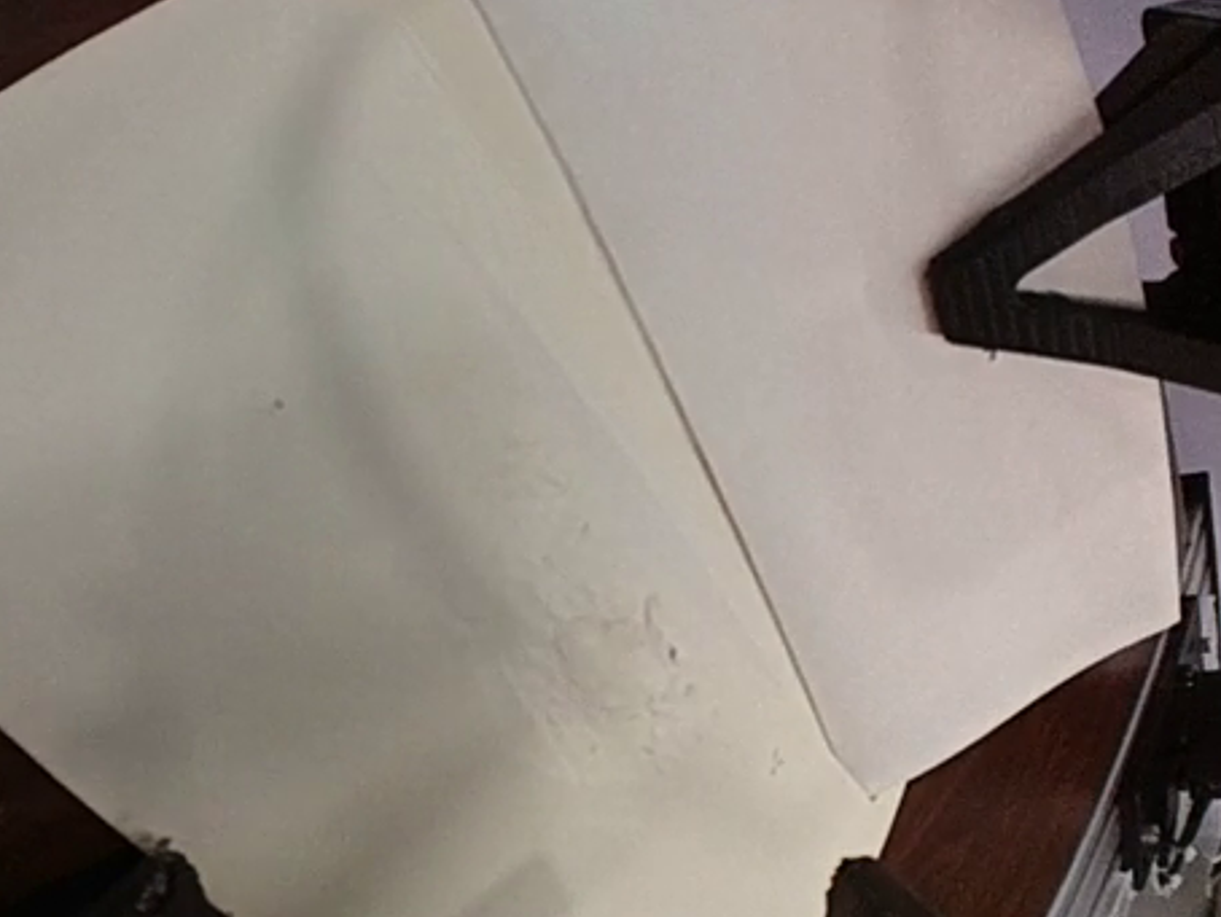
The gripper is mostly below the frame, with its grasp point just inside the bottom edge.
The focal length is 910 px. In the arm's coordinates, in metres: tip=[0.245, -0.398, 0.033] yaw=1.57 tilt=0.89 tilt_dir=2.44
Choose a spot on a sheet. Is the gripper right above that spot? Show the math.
Sheet: pixel (789, 47)
Going straight down, the gripper lands at: (395, 867)
Gap right in the image: about 0.045 m
Gap up in the image: about 0.124 m
Image right, in the arm's axes = (cos(yaw), sin(yaw)) = (cos(1.57), sin(1.57)) = (0.001, 1.000)
Image up, in the arm's axes = (-sin(yaw), cos(yaw)) = (-1.000, 0.001)
Move = gap right * image right + gap up * image up = 0.045 * (0.001, 1.000) + 0.124 * (-1.000, 0.001) = (-0.124, 0.045) m
Target = tip + move = (0.245, -0.398) + (-0.124, 0.045) = (0.121, -0.353) m
Length of the move = sqrt((-0.124)^2 + 0.045^2) = 0.132 m
Lined up (within 0.02 m)? 0.132 >= 0.02, so no
